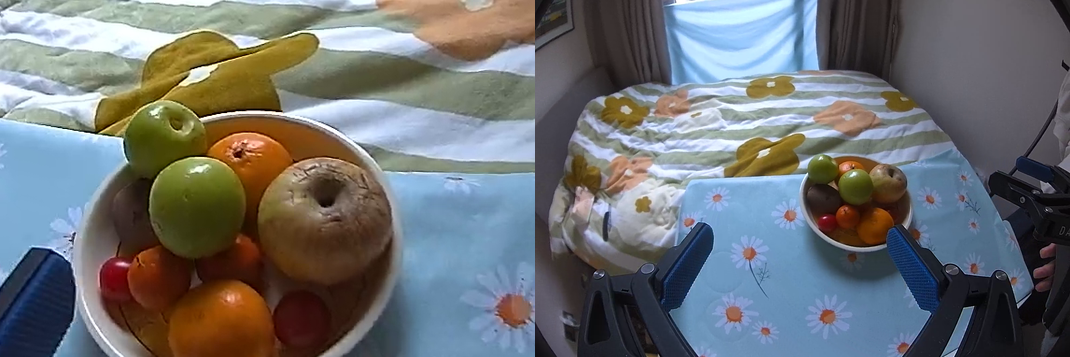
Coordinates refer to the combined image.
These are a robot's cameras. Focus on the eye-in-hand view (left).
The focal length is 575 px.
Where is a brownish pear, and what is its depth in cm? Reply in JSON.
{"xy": [326, 221], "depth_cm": 28.5}
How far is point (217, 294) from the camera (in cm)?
27.6
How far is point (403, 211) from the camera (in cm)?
36.5
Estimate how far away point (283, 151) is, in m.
0.354
